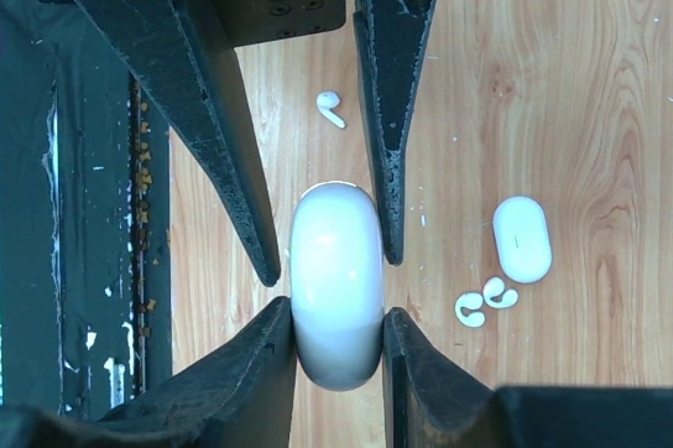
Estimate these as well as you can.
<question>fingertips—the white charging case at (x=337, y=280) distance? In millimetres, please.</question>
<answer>30 millimeters</answer>
